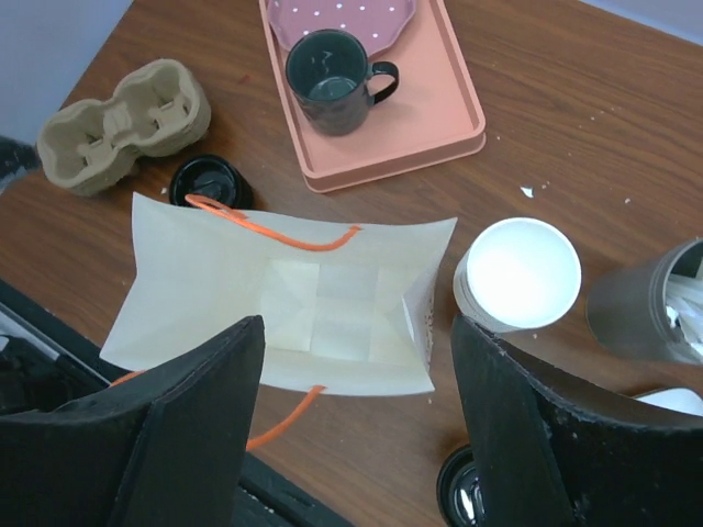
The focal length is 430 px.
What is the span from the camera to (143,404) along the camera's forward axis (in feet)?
0.233

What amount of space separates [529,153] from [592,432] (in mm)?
530

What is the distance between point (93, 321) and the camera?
22.11 inches

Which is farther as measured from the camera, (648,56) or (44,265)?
(44,265)

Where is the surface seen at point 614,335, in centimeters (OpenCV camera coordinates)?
(25.8, 6.6, 43.4)

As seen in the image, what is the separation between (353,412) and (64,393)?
0.356 meters

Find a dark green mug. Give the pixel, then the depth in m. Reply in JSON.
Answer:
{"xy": [327, 79], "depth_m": 0.525}

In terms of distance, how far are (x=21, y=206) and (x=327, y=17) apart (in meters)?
0.504

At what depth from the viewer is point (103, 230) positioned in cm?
58.3

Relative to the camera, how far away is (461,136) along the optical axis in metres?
0.505

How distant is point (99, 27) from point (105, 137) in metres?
0.205

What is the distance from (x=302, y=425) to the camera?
19.90 inches

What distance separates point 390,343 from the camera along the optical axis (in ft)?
1.672

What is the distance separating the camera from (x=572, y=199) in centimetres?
51.2

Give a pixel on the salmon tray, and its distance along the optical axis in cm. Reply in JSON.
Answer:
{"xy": [434, 115], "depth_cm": 53.6}

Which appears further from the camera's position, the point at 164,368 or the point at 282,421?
the point at 282,421

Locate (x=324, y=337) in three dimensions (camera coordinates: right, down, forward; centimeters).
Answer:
(-4.3, 8.1, 52.0)

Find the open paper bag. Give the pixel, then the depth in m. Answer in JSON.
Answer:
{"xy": [286, 296], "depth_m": 0.535}

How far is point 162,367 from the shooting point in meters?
0.098

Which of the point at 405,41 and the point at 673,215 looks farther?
the point at 405,41
